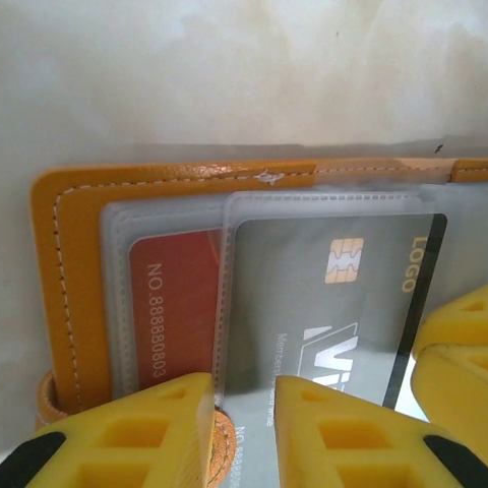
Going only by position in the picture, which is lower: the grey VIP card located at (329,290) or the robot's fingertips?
The robot's fingertips.
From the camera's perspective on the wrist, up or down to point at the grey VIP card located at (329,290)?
Up.
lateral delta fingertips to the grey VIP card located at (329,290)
Right by 0.020m.
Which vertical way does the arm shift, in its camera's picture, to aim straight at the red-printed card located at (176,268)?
Up.
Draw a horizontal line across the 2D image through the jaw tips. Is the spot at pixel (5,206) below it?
No.
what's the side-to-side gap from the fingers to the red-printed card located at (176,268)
Left by 0.013m.
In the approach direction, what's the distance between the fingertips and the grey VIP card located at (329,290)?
~0.012m.
